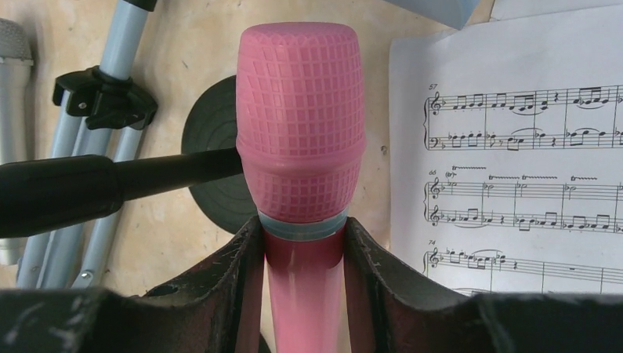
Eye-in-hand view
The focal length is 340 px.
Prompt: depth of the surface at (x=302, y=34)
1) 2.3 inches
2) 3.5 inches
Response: 2

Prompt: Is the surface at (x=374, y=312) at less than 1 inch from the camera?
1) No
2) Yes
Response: 1

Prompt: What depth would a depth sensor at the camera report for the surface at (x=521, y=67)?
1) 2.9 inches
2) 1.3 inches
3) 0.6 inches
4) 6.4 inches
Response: 4

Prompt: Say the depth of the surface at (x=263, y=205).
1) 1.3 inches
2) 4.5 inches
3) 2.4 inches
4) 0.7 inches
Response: 2

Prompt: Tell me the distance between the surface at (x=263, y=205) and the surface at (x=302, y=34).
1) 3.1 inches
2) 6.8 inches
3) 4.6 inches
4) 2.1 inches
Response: 4

